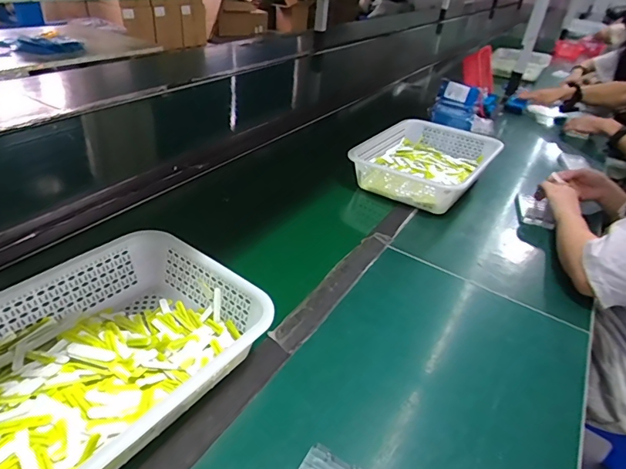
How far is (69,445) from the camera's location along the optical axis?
0.385 metres

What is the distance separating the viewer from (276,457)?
17.86 inches

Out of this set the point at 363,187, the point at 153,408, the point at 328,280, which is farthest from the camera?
the point at 363,187

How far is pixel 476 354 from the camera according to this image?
61.8cm

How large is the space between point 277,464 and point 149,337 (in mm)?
220

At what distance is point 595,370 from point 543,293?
0.250 m

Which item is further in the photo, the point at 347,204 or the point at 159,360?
the point at 347,204

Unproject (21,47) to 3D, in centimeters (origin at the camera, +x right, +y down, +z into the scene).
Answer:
(-109.3, -70.2, 161.8)

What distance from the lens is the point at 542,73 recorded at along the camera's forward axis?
97.98 inches

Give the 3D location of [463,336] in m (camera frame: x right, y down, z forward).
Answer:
(0.223, 0.151, 0.639)

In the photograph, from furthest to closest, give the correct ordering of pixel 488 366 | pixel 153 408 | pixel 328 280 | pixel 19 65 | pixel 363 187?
pixel 19 65
pixel 363 187
pixel 328 280
pixel 488 366
pixel 153 408

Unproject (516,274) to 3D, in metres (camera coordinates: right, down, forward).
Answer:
(0.365, 0.072, 0.772)

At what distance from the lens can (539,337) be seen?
66.2 cm

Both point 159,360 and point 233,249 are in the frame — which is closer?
point 159,360

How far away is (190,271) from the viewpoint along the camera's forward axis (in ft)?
1.994

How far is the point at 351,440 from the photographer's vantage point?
0.478m

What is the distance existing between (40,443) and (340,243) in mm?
721

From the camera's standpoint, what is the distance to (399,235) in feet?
2.737

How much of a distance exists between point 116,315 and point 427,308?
0.459 m

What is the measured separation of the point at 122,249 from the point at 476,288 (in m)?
0.563

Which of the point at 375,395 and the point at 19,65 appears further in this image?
the point at 19,65

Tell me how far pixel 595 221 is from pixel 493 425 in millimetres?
838

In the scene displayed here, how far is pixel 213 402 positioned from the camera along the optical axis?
0.498 metres
